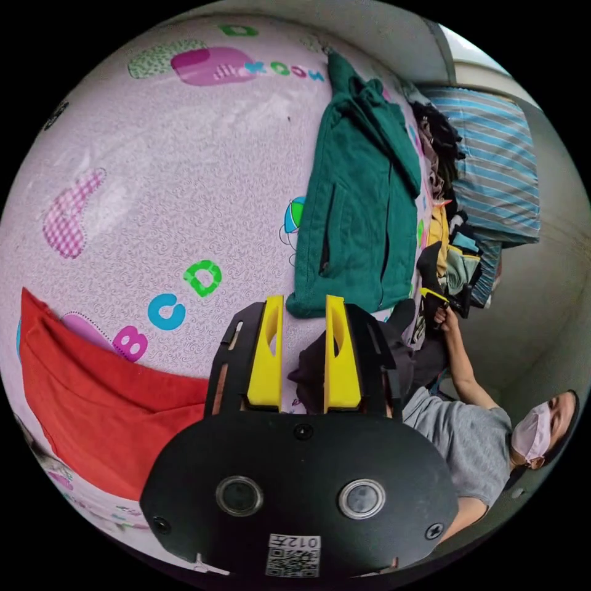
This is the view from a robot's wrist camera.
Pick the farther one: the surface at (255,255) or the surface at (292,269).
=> Probably the surface at (292,269).
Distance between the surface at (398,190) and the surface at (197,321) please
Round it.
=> I'd say 64 cm.
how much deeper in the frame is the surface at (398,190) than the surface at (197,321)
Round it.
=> By about 24 cm.
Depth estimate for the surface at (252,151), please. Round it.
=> It's roughly 18 cm from the lens.
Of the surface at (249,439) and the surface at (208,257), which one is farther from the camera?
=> The surface at (208,257) sits farther back.
